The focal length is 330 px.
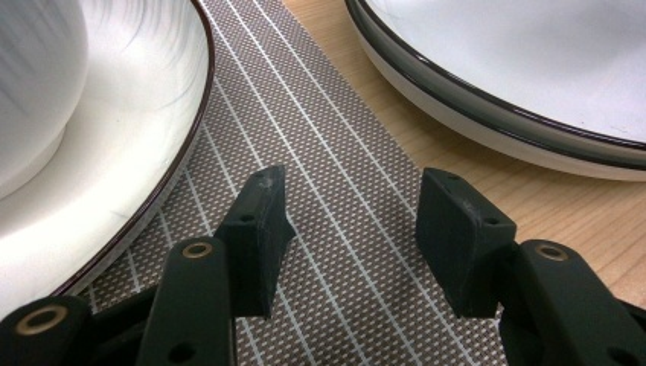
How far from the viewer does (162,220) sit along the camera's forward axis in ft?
0.368

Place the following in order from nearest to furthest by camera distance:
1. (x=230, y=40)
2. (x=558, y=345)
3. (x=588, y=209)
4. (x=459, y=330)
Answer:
(x=558, y=345) < (x=459, y=330) < (x=588, y=209) < (x=230, y=40)

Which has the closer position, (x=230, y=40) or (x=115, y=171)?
(x=115, y=171)

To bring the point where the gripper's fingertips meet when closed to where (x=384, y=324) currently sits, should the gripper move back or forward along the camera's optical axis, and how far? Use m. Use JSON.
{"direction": "back", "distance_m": 0.018}

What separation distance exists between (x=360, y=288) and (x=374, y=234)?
1.9cm

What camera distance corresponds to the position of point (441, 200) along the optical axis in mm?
80

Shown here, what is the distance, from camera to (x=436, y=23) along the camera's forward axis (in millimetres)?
150

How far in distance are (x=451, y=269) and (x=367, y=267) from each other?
0.033 metres

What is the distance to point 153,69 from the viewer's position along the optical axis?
136 mm

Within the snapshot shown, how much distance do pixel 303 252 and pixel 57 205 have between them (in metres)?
0.083

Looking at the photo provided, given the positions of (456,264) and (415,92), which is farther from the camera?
(415,92)

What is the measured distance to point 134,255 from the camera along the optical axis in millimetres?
106

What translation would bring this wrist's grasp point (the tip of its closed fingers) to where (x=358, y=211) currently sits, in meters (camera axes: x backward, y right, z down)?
(-0.001, 0.003, 0.002)

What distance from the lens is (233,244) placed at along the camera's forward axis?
2.72 inches

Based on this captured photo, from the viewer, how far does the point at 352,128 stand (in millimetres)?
133

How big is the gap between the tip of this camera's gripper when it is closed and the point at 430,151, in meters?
0.040

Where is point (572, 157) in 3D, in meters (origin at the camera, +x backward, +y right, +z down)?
(-0.086, 0.065, -0.007)

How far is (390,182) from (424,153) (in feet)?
0.064

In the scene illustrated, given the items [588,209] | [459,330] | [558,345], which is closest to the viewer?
[558,345]

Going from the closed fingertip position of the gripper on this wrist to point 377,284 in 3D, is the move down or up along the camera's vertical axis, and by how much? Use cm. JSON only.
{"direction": "down", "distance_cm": 2.3}

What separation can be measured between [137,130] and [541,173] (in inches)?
5.94

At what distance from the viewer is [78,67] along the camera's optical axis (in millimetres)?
90

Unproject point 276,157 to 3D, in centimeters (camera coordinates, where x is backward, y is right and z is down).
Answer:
(-12.5, -1.8, -1.0)

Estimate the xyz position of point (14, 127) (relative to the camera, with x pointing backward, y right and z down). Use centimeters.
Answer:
(-7.7, -7.2, -1.3)

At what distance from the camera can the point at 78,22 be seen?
89 millimetres
